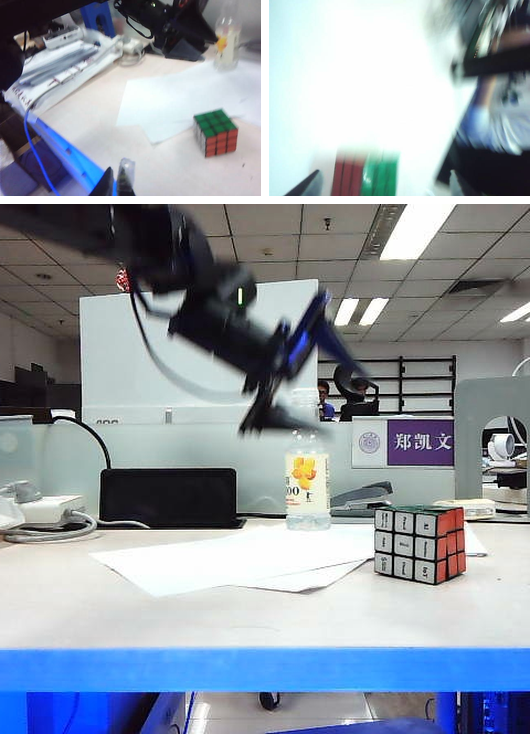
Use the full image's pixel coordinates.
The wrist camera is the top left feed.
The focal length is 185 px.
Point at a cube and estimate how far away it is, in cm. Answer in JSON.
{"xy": [216, 132], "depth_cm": 32.1}
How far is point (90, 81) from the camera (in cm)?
68.9
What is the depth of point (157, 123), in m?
0.45
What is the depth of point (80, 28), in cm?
85.3
